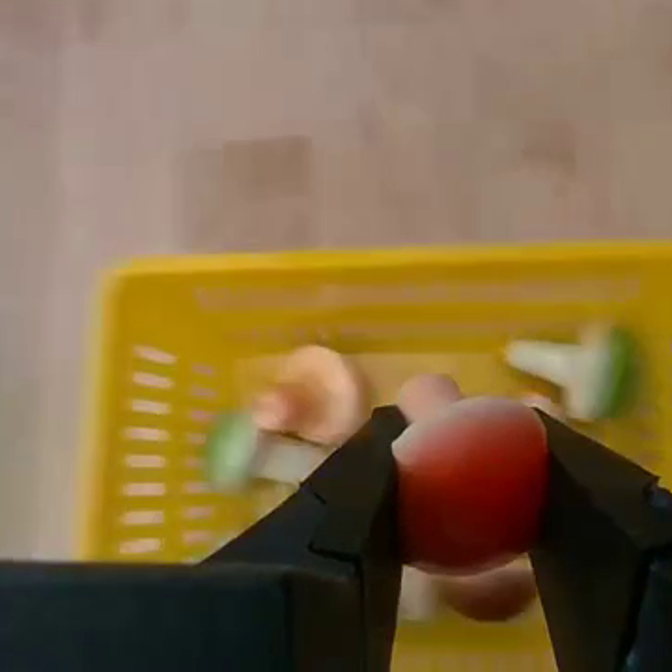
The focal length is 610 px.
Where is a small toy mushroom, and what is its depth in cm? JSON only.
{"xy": [585, 366], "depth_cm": 16.4}
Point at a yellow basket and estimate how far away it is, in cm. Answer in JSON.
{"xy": [420, 310], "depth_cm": 16.8}
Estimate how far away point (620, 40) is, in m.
0.22
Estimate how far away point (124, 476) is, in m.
0.15
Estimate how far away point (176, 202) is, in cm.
21.5
